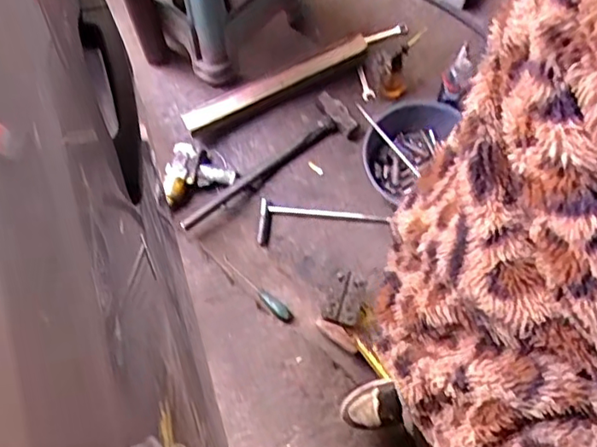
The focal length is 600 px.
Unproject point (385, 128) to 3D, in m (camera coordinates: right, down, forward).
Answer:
(0.229, -0.251, 1.585)

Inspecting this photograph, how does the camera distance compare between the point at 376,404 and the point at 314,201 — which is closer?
the point at 376,404

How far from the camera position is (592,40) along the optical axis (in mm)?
216

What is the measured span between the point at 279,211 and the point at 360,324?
1.219 feet

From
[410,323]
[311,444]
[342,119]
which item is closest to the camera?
[410,323]

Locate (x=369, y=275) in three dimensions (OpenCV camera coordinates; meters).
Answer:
(0.185, 0.137, 1.567)

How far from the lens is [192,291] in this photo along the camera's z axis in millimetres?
1533

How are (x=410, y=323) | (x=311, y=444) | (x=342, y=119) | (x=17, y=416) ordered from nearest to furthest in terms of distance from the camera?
(x=410, y=323) → (x=17, y=416) → (x=311, y=444) → (x=342, y=119)

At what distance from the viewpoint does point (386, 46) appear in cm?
164.2

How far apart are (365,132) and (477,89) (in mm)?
1303

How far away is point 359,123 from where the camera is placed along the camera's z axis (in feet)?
5.27

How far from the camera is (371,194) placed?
1588 millimetres

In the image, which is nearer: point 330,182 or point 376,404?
point 376,404

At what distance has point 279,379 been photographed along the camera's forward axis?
4.894ft

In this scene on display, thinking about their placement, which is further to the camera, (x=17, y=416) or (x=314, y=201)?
(x=314, y=201)

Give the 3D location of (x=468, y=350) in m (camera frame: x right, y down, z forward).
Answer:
(0.099, 0.074, 0.350)

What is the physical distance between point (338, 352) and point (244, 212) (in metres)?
0.44

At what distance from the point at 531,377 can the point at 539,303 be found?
3.7 centimetres

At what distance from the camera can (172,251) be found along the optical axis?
5.071ft

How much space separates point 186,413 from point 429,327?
115.9 centimetres

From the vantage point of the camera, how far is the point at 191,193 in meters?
1.59

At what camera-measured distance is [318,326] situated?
1.50 m

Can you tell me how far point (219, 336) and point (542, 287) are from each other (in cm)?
128.5
